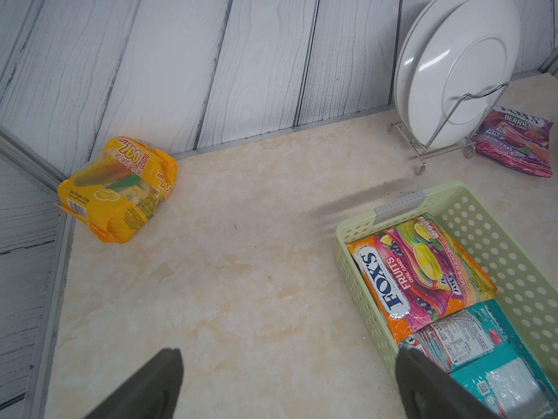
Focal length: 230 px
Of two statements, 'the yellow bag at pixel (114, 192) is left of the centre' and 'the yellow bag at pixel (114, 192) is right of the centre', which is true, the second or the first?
The first
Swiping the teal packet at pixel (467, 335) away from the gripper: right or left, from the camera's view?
Right
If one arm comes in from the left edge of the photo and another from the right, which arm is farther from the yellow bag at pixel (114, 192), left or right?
Right
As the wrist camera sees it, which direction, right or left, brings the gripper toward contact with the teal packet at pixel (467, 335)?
Right
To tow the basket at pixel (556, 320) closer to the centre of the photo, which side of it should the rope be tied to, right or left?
Left
